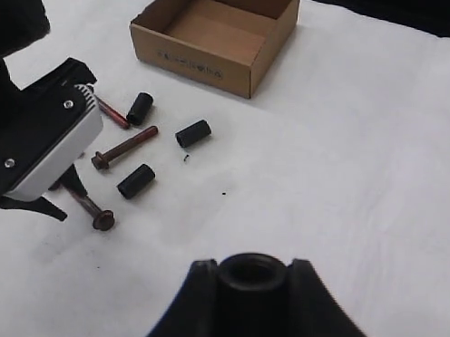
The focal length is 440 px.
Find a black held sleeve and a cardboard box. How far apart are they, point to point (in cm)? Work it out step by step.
Black held sleeve: pixel (250, 294), depth ~ 9.8 cm
Cardboard box: pixel (194, 64), depth ~ 46.8 cm
Offset across the image ~ 13.8 cm
Depth offset = 46.8 - 9.8 = 37.0 cm
Total distance = sqrt(offset across the image**2 + depth offset**2) = sqrt(13.8**2 + 37.0**2) = 39.5 cm
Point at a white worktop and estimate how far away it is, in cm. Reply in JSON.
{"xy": [407, 138], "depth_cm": 45.0}
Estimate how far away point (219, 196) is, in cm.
41.4
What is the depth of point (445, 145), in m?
0.446
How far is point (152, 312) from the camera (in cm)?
36.0
